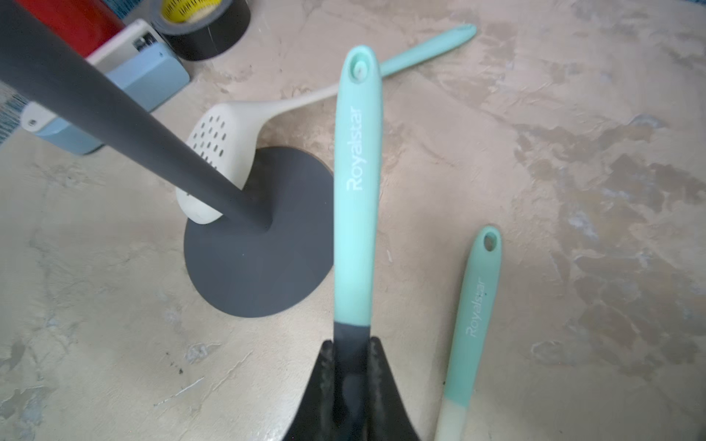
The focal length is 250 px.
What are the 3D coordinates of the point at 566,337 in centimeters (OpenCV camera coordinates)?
(14.1, 7.2, 16.1)

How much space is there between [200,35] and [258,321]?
28.6cm

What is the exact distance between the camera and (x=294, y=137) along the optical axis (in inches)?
9.39

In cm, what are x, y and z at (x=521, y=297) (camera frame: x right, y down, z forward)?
(11.9, 5.1, 17.1)

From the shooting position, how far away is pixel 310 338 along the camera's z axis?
0.181 m

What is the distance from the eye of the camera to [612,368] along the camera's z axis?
0.501 ft

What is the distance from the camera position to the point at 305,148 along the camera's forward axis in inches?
9.16

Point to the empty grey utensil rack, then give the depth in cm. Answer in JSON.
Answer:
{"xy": [259, 259], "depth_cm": 20.0}

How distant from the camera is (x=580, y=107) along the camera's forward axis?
0.209 metres

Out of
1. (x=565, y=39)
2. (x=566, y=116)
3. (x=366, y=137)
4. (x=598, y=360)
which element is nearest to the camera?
(x=366, y=137)

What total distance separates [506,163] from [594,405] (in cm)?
15.7

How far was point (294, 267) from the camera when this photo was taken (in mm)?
195

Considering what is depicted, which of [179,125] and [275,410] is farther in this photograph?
[179,125]

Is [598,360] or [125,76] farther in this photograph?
[125,76]

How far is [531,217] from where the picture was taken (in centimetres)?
18.6

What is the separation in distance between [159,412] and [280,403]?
0.091 meters

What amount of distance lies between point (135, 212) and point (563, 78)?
410 millimetres

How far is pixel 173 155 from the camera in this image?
0.371 feet
